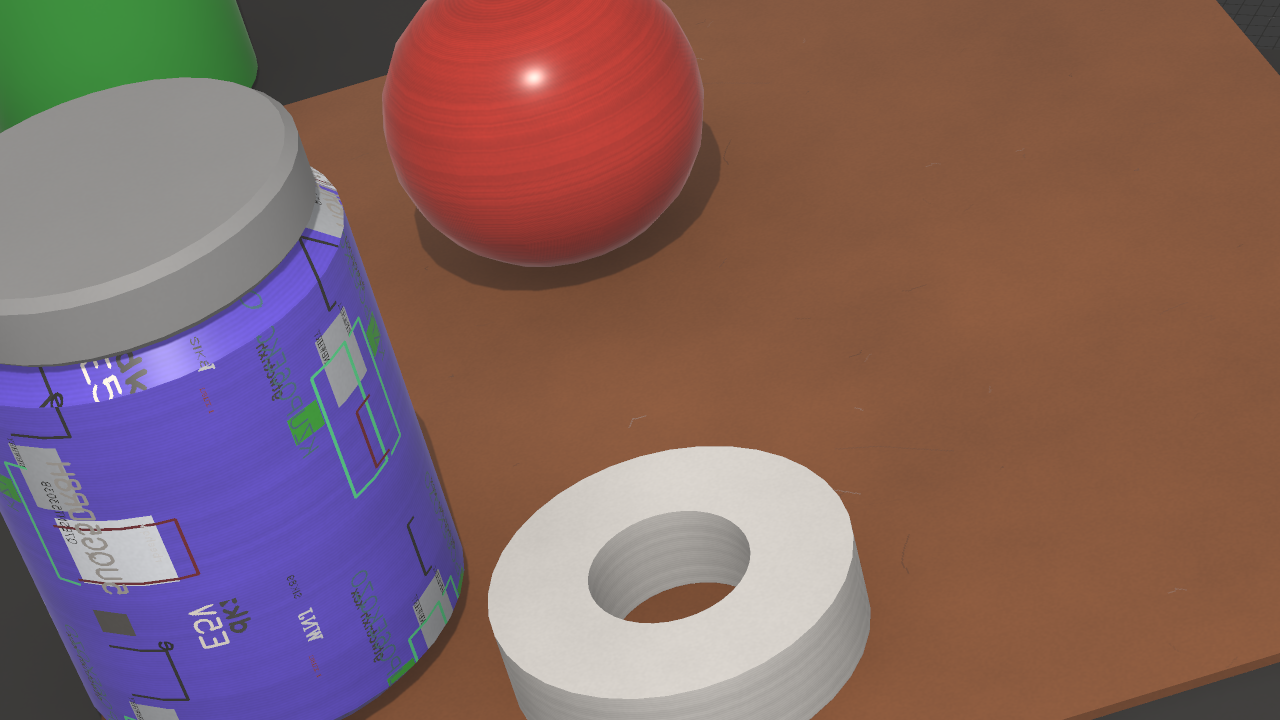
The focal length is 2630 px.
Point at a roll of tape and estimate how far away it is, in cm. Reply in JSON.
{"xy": [666, 545], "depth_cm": 52.2}
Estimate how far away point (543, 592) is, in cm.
50.6
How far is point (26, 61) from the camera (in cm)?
70.3
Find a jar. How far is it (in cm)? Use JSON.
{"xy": [208, 415], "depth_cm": 46.6}
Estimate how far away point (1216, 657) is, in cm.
47.9
